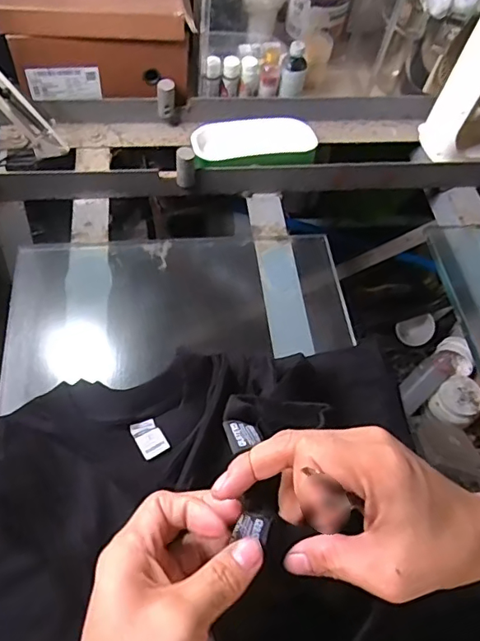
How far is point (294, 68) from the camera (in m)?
0.784
